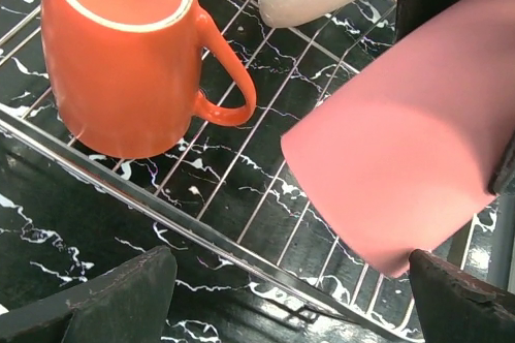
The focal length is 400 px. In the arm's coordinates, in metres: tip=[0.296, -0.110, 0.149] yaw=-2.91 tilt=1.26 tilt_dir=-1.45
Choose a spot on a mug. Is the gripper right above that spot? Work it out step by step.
Mug: at (127, 29)
Going straight down, the gripper lands at: (230, 307)
Offset right in the picture ~ -0.074 m
Offset up in the picture ~ 0.092 m
Picture right, in the arm's axes = (cos(yaw), sin(yaw)) = (cos(-2.91), sin(-2.91)) = (-0.973, -0.230)
Picture up, in the arm's axes = (-sin(yaw), cos(yaw)) = (0.230, -0.973)
Move = offset right * picture right + offset up * picture up = -0.074 * (-0.973, -0.230) + 0.092 * (0.230, -0.973) = (0.093, -0.072) m
Goal = tip + move = (0.296, -0.110) + (0.093, -0.072) = (0.389, -0.182) m
Distance to move = sqrt(0.093**2 + (-0.072)**2) = 0.118 m
Lined up (within 0.02 m)? 0.118 >= 0.02, so no
